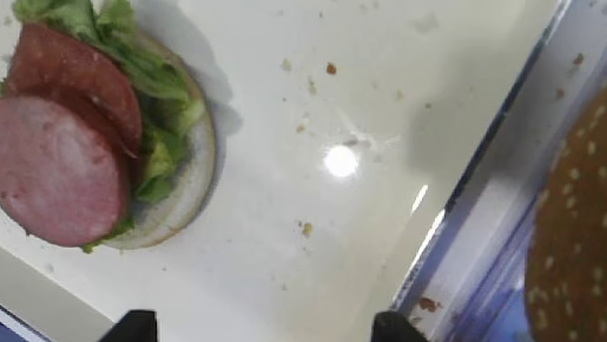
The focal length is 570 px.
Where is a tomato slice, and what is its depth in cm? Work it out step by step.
Location: (74, 73)
Edge pixels: (15, 51), (141, 114)
Size in the image = √((141 − 15)² + (114 − 51)²) = 141 px
Real size ≈ 5.3 cm
Distance = focal length × real size ÷ size in the image = 570 × 5.3 ÷ 141 = 21.4 cm
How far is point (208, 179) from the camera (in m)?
0.230
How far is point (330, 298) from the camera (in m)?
0.230
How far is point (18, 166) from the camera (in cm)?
21.3
